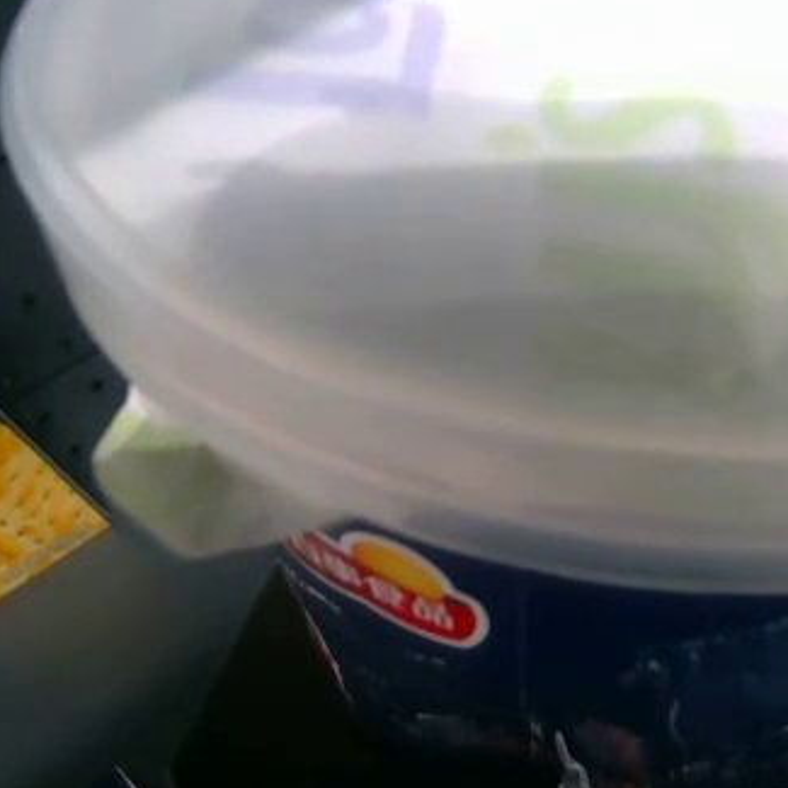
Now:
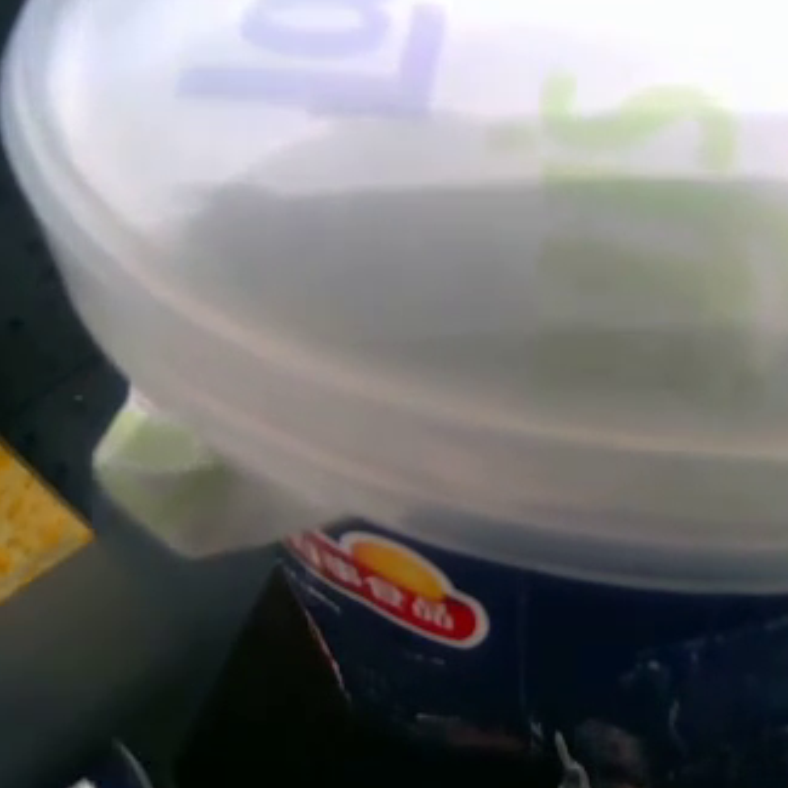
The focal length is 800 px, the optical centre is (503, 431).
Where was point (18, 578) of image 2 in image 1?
[28, 568]
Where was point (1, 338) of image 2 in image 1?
[14, 314]
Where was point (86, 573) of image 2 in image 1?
[91, 567]
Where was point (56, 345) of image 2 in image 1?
[73, 323]
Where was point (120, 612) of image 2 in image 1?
[134, 607]
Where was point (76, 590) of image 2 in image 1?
[89, 582]
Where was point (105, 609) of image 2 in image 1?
[119, 604]
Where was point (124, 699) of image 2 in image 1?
[137, 701]
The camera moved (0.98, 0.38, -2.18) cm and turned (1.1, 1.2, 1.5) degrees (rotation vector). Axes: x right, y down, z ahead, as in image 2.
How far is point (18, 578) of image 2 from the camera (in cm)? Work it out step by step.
In image 1: (28, 568)
Lens distortion: too large to triangulate
Depth ~ 33.8 cm
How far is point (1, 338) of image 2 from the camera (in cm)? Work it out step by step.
In image 1: (14, 314)
Lens distortion: too large to triangulate
Depth ~ 31.5 cm
